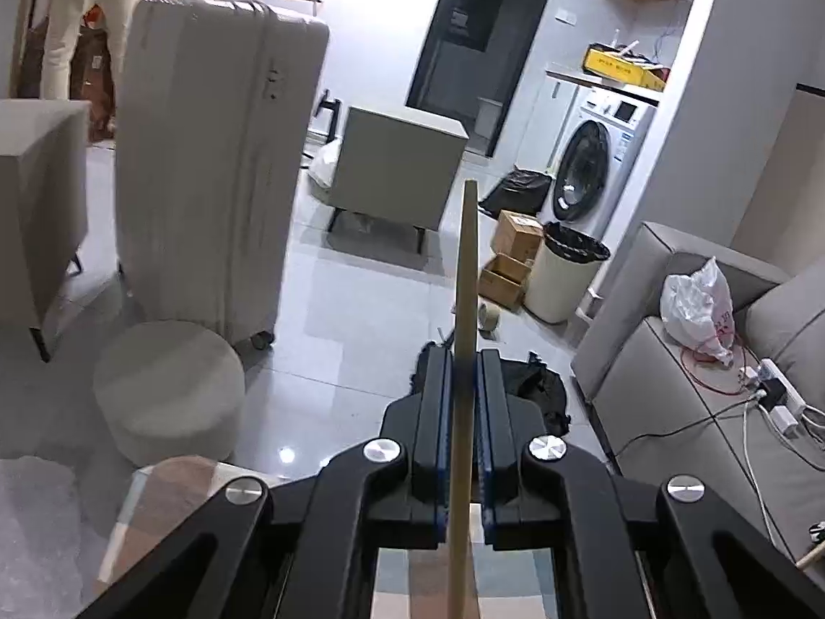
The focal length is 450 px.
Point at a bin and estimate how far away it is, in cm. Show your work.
Position in the image: (567, 261)
Opposite edges: (534, 264), (587, 288)
Size in pixels = √((587 − 534)² + (288 − 264)²) = 58 px
Physical size ≈ 19.7 cm
Depth = focal length × physical size ÷ size in pixels = 450 × 19.7 ÷ 58 = 152.8 cm
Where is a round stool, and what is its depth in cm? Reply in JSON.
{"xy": [166, 382], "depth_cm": 57.7}
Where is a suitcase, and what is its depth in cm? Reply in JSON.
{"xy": [218, 82], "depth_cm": 58.3}
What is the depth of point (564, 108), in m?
2.645
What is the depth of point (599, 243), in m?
1.531
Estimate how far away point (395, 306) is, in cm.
133.7
